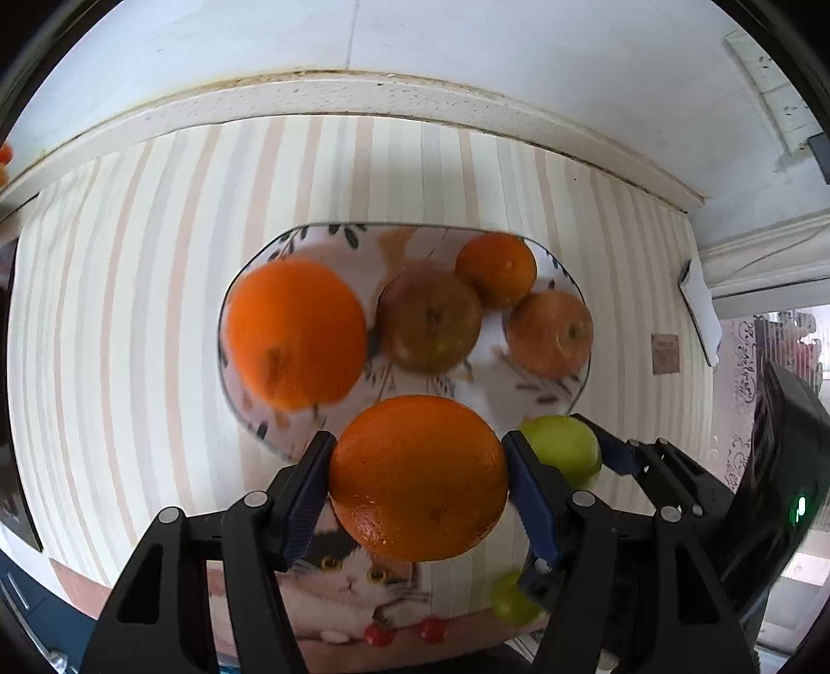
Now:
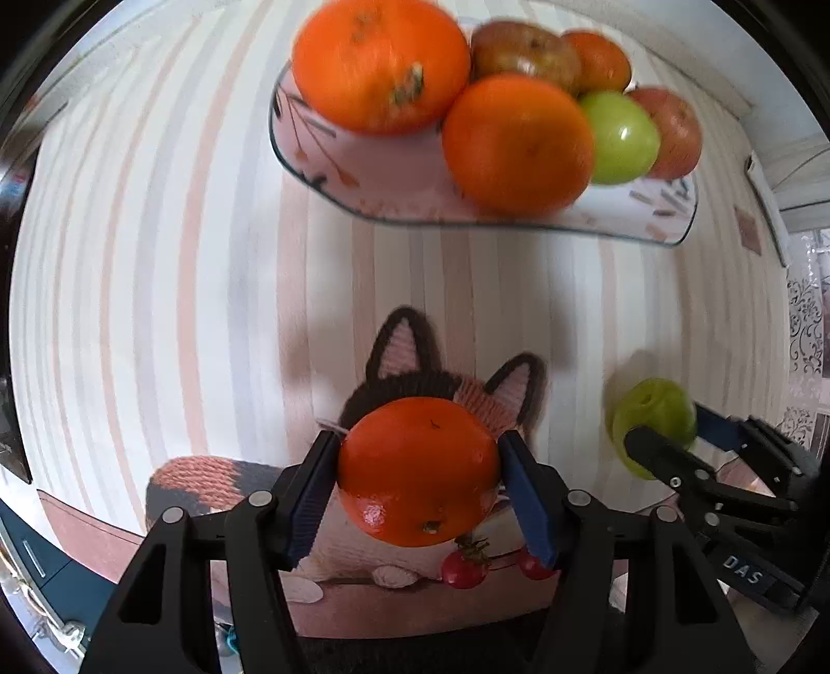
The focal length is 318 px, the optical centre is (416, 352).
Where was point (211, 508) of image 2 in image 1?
[212, 594]
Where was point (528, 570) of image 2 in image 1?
[423, 637]
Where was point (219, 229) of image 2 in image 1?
[197, 428]
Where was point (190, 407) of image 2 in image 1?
hidden
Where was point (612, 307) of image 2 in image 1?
hidden
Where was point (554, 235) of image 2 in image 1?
hidden
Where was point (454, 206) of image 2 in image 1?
hidden
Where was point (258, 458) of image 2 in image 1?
hidden
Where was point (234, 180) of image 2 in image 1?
[201, 389]
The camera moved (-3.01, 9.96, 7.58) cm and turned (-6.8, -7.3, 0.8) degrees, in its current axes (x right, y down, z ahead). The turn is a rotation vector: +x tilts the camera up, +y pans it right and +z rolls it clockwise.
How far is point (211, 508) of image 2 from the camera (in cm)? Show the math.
Same point in image 1: (212, 594)
Lens distortion: too large to triangulate
Depth by eye ≈ 14.4 cm
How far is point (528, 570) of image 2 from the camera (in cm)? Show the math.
Same point in image 1: (423, 637)
Lens distortion: too large to triangulate
Depth by eye ≈ 14.8 cm
